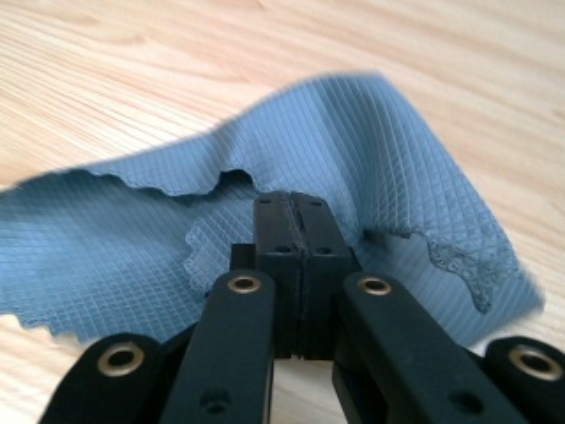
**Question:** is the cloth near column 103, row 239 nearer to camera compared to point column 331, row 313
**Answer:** no

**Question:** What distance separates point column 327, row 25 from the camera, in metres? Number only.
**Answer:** 0.232

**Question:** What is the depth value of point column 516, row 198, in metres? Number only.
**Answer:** 0.181

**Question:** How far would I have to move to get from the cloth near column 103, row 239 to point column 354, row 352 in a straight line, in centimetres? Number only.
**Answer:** 11.0

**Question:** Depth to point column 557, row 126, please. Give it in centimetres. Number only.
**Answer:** 20.8

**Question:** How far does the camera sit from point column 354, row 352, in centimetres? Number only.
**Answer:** 7.3

